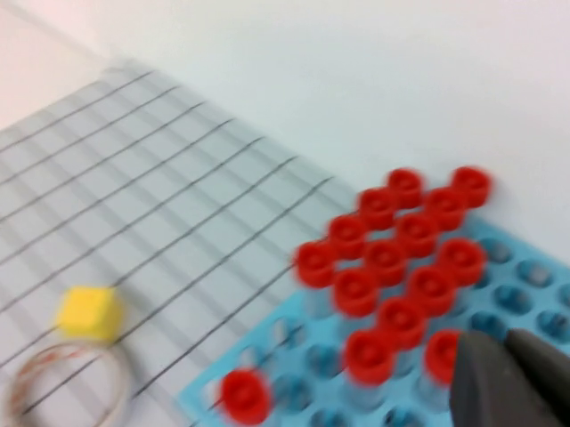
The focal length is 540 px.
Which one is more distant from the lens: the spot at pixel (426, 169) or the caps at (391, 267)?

The spot at pixel (426, 169).

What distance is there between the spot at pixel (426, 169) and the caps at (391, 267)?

10.9 centimeters.

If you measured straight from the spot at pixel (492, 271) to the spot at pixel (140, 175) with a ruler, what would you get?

35.5 centimeters.

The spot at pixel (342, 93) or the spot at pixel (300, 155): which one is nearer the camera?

The spot at pixel (342, 93).

